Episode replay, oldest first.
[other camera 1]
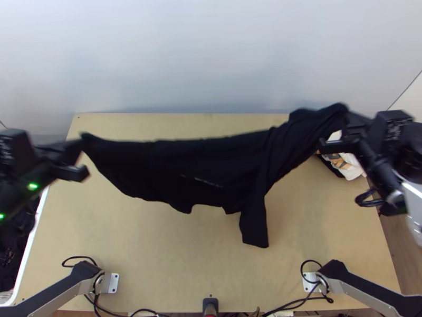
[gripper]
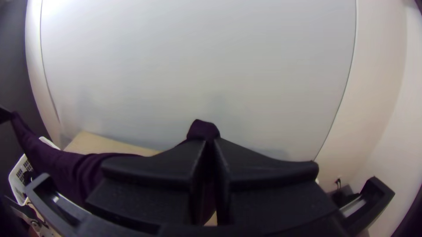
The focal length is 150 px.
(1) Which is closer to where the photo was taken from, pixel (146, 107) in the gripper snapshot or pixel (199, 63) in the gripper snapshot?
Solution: pixel (199, 63) in the gripper snapshot
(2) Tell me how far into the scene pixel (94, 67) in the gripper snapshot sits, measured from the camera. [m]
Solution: 0.529
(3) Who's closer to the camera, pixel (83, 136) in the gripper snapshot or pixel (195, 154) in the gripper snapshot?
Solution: pixel (195, 154) in the gripper snapshot
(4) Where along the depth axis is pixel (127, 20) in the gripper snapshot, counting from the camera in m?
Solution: 0.448
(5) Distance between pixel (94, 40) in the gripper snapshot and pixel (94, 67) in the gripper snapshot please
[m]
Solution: 0.128
